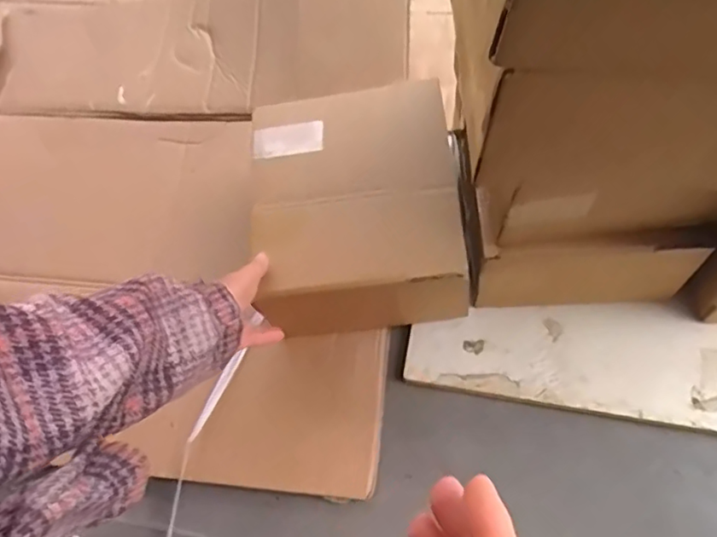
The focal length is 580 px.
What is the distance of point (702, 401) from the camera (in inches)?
25.27

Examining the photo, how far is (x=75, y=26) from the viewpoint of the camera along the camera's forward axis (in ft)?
3.374

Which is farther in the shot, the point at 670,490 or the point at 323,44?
the point at 323,44

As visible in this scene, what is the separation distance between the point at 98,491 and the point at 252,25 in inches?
28.77

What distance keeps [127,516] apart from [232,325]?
11.91 inches

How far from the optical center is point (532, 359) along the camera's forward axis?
26.82 inches

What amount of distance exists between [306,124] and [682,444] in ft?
1.827

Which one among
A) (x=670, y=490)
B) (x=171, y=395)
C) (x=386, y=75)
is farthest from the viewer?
(x=386, y=75)

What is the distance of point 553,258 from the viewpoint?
0.637 metres

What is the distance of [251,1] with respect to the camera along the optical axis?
0.883 metres

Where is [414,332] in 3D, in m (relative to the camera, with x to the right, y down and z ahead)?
(0.069, 0.079, 0.708)

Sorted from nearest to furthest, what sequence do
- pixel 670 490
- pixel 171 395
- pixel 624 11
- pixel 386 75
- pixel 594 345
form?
pixel 624 11 → pixel 171 395 → pixel 670 490 → pixel 594 345 → pixel 386 75

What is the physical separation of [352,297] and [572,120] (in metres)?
0.298

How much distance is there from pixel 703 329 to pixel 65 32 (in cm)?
110.8

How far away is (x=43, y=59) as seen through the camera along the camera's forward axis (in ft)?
3.383

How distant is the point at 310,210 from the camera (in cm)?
64.1

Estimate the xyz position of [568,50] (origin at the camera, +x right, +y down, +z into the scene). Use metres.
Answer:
(0.133, -0.138, 0.364)

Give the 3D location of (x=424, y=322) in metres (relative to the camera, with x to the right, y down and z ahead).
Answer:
(0.081, 0.066, 0.707)

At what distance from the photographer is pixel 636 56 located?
1.212 ft

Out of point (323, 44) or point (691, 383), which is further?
point (323, 44)

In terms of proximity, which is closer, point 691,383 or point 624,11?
point 624,11

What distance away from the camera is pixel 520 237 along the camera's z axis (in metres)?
0.598

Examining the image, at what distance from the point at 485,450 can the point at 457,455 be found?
0.101ft
